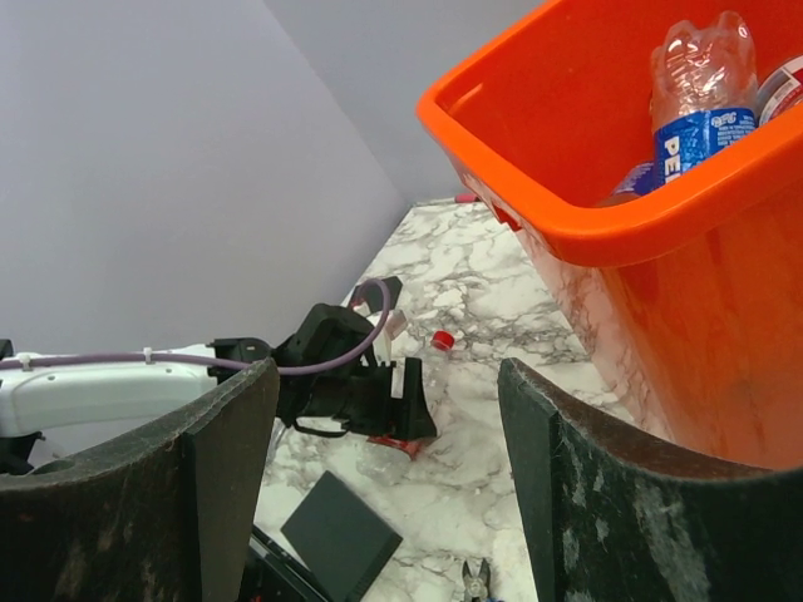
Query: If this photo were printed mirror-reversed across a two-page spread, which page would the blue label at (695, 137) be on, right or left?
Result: Left.
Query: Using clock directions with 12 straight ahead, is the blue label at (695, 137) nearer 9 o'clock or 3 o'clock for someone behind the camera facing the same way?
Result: 3 o'clock.
